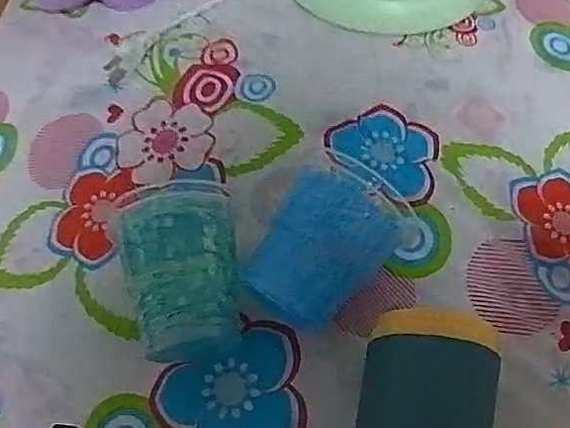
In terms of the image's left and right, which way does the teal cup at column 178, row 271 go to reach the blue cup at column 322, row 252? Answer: right
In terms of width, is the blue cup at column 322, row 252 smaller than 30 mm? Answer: no
